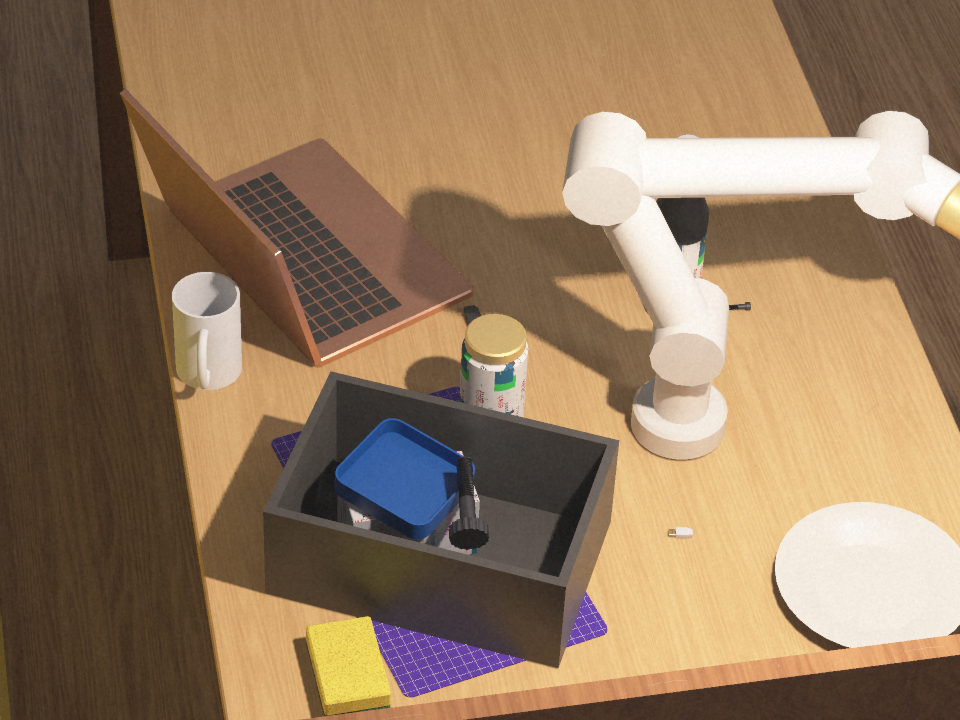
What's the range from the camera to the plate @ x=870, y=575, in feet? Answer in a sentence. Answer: Its depth is about 9.1 feet.
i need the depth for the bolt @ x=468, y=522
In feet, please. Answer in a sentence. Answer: It's about 8.6 feet away.
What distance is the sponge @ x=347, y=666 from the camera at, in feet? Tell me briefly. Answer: Maybe 8.6 feet.
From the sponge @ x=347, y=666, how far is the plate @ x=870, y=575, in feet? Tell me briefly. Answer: Just about 1.8 feet.
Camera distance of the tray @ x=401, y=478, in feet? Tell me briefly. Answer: Looks like 8.9 feet.
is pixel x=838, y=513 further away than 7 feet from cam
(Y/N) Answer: Y
